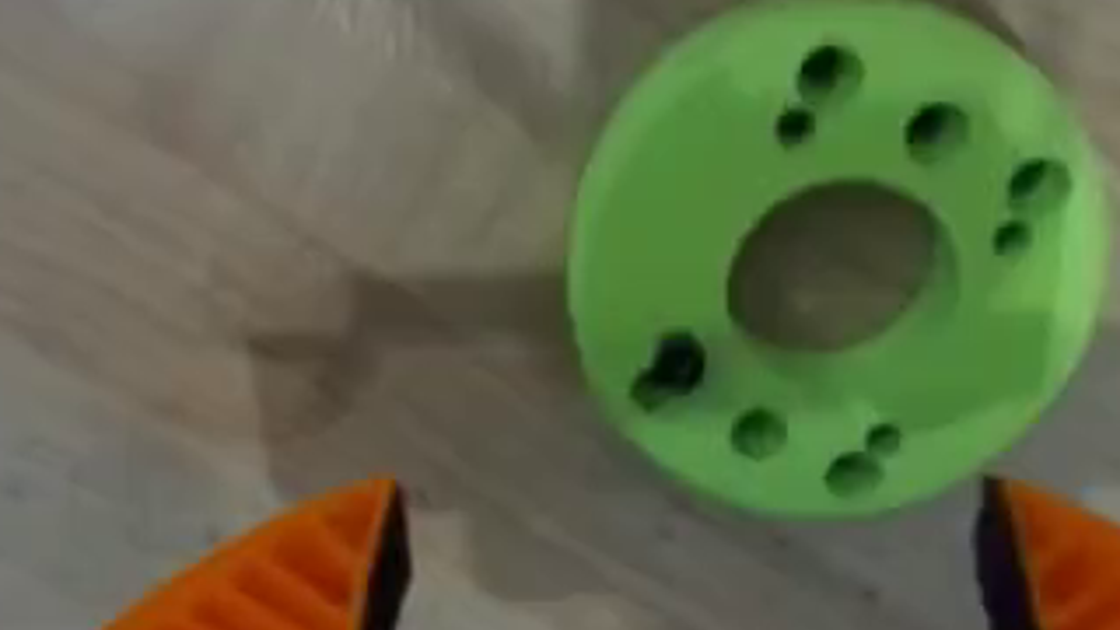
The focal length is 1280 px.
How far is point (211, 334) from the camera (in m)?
0.22
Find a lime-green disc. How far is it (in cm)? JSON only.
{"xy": [827, 89], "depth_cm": 19.4}
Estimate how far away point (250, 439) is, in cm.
23.5
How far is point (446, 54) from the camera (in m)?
0.20
